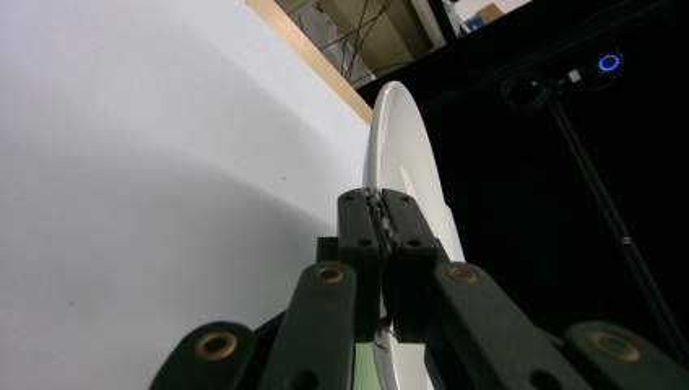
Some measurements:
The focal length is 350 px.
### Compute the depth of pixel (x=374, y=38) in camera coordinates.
155.6 centimetres

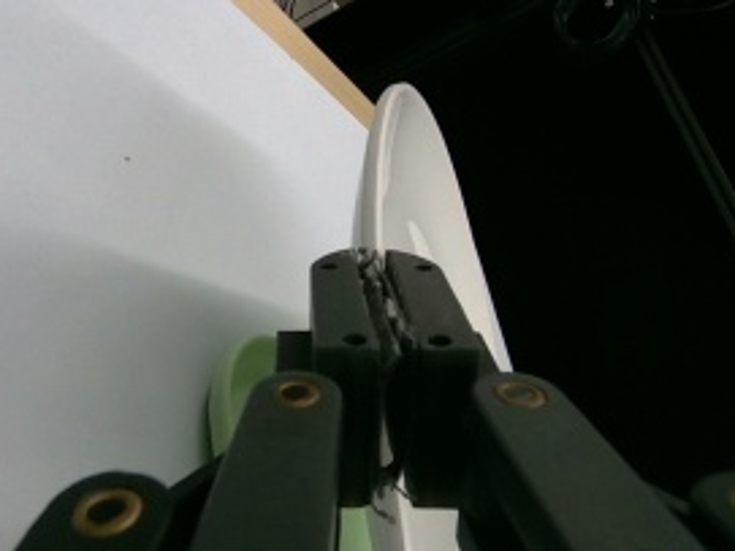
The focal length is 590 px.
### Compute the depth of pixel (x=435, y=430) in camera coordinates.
8.4 centimetres

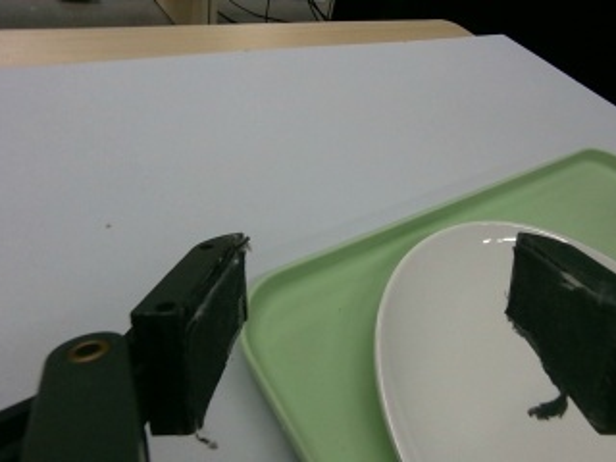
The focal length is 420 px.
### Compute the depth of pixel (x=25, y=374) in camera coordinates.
16.8 centimetres

